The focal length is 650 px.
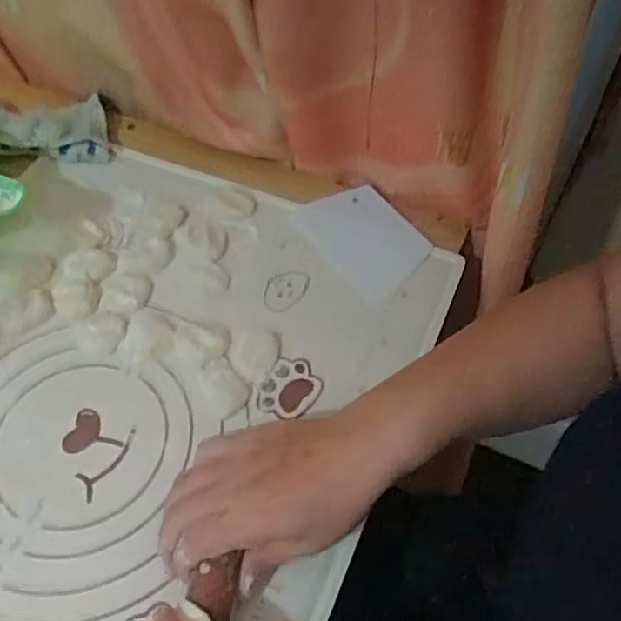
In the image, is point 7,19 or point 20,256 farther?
point 7,19

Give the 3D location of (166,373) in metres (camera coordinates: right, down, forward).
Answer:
(-0.106, 0.046, 0.481)

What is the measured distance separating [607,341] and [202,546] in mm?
260

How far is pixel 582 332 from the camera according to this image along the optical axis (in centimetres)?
38.1

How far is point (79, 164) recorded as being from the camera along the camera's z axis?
61.7 cm

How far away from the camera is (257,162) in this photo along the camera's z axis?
61.3 cm

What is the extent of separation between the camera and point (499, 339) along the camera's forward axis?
1.326 ft

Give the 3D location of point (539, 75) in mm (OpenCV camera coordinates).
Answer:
(135, -139, 385)

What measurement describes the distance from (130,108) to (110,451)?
34.4 cm

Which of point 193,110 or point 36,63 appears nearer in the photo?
point 193,110

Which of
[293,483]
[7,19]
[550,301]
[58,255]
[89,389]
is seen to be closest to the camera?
[293,483]

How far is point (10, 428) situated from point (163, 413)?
0.108 m

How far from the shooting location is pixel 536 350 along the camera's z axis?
1.264 ft

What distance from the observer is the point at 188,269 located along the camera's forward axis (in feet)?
1.752

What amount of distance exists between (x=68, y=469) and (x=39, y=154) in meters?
0.317

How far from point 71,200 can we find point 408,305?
1.046ft

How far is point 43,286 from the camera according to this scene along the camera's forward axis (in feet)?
1.729

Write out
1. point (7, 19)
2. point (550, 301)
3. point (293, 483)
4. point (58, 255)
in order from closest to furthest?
1. point (293, 483)
2. point (550, 301)
3. point (58, 255)
4. point (7, 19)

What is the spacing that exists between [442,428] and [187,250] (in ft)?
0.890

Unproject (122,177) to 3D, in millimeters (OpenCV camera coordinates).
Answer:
(-174, -122, 602)

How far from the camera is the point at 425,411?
1.248 feet

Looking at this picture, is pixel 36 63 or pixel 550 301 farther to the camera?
pixel 36 63

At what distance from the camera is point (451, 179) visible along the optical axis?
512mm
